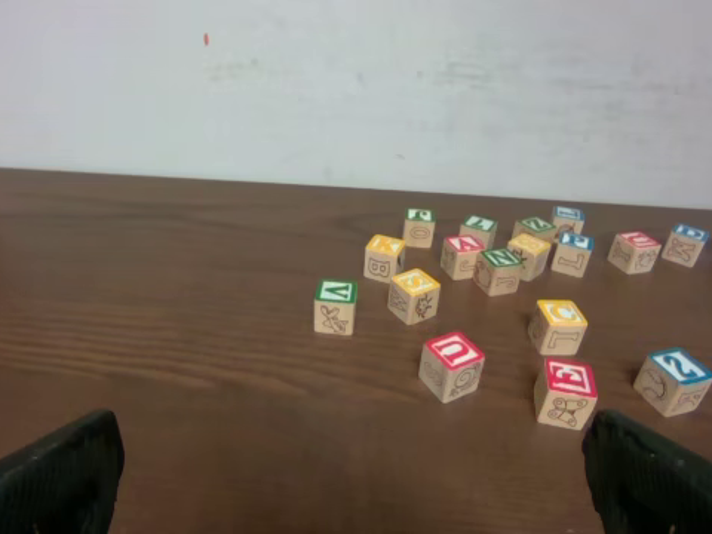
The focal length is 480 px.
Q1. What is the depth value of pixel <500, 448>?
(A) 53 inches
(B) 25 inches
(C) 12 inches
(D) 5 inches
A1. (C)

Q2. How far away does pixel <192, 269> sit from the point where this was shot?
(A) 18 inches
(B) 29 inches
A2. (A)

Q3. Camera-wise, pixel <83, 422> or pixel <160, 275>, which is closer?
(A) pixel <83, 422>
(B) pixel <160, 275>
A3. (A)

